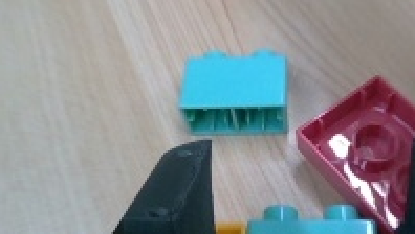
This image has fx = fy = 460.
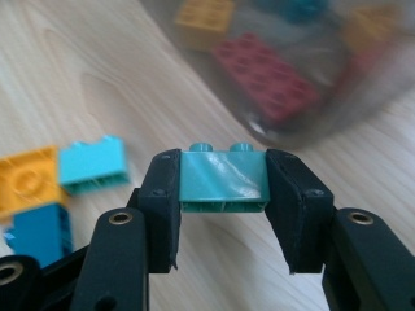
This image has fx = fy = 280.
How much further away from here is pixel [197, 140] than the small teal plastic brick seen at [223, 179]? The gap is 2.7 inches.
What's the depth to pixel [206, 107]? Depth: 6.7 inches.
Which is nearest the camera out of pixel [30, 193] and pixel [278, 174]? Pixel [278, 174], it seems.
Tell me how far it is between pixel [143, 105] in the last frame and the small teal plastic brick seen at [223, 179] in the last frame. 3.9 inches or so.
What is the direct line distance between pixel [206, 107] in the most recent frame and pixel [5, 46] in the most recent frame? Best guess: 6.0 inches.
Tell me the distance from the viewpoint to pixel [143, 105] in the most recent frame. Maybe 6.7 inches.
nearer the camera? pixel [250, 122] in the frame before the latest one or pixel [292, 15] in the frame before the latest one The nearer one is pixel [250, 122] in the frame before the latest one.
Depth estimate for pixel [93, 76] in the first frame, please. Looks like 6.7 inches.
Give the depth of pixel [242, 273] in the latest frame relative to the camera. Pixel [242, 273] in the latest frame sits about 4.9 inches away.
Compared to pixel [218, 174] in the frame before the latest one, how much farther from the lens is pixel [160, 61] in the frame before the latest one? That's about 1.2 inches.
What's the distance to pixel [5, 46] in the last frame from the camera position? It's 7.7 inches away.
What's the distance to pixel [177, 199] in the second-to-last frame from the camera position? About 2.9 inches.
